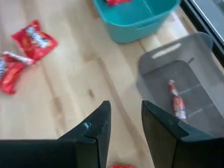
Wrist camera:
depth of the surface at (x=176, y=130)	65 mm
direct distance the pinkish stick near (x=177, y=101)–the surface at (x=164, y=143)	233 mm
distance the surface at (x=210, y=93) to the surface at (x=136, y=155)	189 mm
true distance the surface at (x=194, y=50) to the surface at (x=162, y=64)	62 mm
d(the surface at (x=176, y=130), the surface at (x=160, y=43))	300 mm
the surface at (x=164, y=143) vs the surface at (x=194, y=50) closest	The surface at (x=164, y=143)
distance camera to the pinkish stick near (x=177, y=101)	282 mm
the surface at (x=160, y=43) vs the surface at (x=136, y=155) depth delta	67 mm
